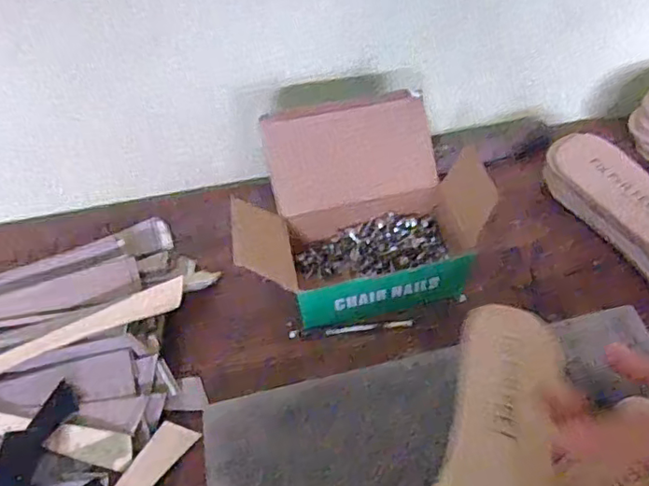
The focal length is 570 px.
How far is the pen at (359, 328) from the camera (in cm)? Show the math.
Edge pixels: (288, 335), (414, 324)
Actual size across the line of sight ≈ 8.9 cm
Apparent size = √((414 - 288)² + (335 - 324)²) = 126 px
Distance = focal length · actual size / apparent size = 570 · 8.9 / 126 = 40.3 cm
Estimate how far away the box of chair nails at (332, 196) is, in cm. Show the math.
Edge pixels: (230, 202), (497, 202)
Actual size across the line of sight ≈ 18.7 cm
Apparent size = 497 - 230 = 267 px
Distance = focal length · actual size / apparent size = 570 · 18.7 / 267 = 39.9 cm
